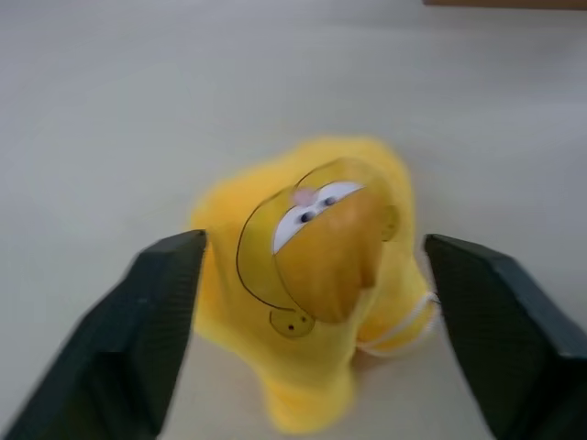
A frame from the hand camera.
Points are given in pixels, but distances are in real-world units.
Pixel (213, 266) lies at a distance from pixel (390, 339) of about 61 millimeters.
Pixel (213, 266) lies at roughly 113 millimeters from the camera.
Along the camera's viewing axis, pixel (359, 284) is 105 millimeters out.
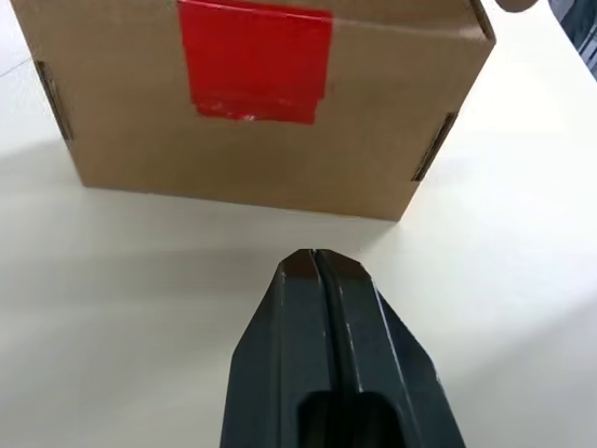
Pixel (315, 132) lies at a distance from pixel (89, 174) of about 93 millimeters.
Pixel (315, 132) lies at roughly 142 millimeters from the camera.
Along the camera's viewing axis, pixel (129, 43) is 123 millimeters out.
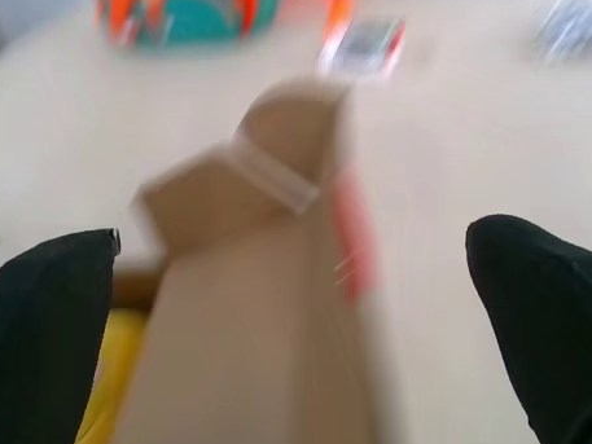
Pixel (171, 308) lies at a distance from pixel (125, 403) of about 49 millimeters.
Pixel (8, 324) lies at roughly 61 millimeters from the camera.
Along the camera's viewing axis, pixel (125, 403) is 219 millimeters out.
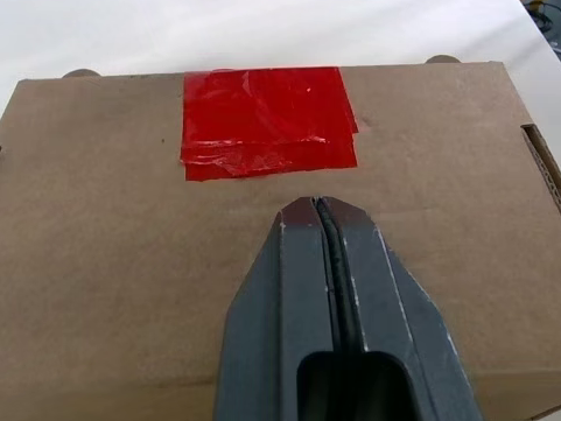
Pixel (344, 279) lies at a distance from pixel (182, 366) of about 39 millimeters.
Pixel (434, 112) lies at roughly 125 millimeters from the camera.
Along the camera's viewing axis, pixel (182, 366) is 86 millimeters out.
